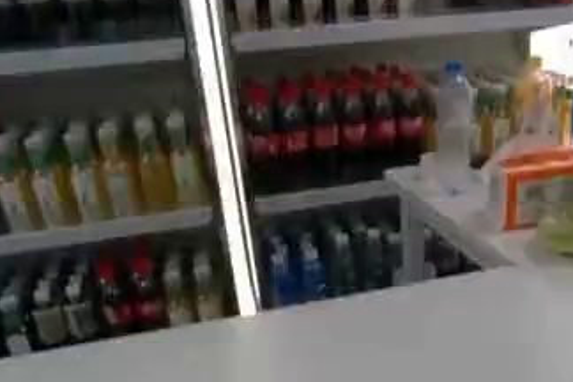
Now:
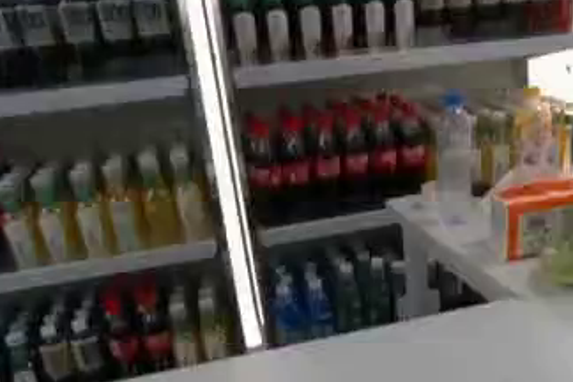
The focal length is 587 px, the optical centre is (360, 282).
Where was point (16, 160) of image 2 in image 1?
[9, 121]
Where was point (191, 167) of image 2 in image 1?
[188, 133]
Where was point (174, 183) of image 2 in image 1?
[170, 148]
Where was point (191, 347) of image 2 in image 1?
[186, 314]
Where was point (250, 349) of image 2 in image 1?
[243, 314]
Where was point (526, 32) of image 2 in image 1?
[528, 3]
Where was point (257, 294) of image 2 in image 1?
[252, 262]
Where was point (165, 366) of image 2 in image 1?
[158, 329]
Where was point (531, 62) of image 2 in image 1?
[533, 35]
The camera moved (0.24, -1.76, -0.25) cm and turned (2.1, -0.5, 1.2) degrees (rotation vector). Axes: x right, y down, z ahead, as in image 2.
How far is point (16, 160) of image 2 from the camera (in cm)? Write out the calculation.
In image 1: (9, 121)
Lens distortion: small
Corrected for the turn = (9, 121) rotated by (-2.1, 0.5, -1.2) degrees = (16, 152)
Disparity in y = 152 - 160 = -8 px, too small to triangulate
Estimated depth ≈ 147.4 cm
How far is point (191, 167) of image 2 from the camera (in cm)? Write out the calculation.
In image 1: (188, 133)
Lens distortion: small
Corrected for the turn = (188, 133) rotated by (-2.1, 0.5, -1.2) degrees = (192, 160)
Disparity in y = 160 - 167 = -7 px, too small to triangulate
Estimated depth ≈ 131.7 cm
